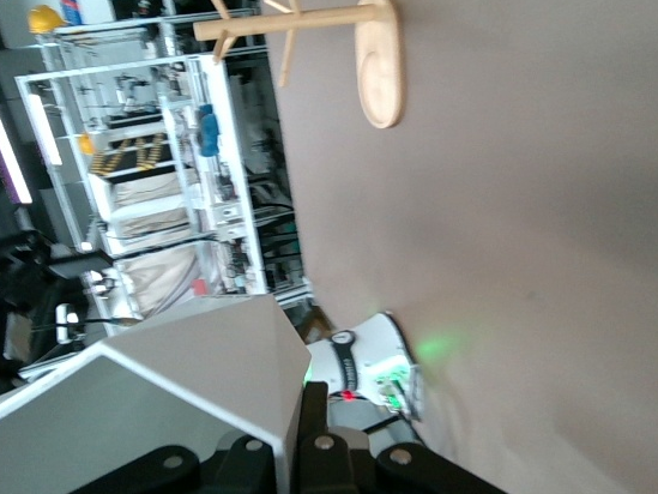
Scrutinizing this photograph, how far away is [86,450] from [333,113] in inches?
39.32

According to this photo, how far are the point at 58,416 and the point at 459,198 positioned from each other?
62.2 centimetres

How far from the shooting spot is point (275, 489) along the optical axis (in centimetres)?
11.3

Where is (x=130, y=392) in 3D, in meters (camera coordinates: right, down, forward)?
(-0.066, 0.048, 0.153)

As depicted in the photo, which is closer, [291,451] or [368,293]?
[291,451]

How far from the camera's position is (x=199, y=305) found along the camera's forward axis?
0.598 ft

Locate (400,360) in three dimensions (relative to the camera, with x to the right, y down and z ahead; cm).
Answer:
(15.0, 23.7, 97.5)

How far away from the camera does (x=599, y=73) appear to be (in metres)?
0.421

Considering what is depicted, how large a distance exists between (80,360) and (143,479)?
0.163 feet

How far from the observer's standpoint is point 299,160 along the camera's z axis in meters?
1.434

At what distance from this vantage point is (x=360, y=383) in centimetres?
98.1

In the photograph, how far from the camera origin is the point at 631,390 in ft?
1.569

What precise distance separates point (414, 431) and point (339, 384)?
9.52 inches

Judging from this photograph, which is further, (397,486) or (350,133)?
(350,133)

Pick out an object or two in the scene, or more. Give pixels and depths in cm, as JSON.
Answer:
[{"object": "cup", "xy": [150, 409], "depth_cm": 16.1}]

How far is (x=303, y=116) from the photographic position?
127.5 centimetres

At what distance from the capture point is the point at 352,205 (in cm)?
109.6

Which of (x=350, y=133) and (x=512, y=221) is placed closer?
(x=512, y=221)
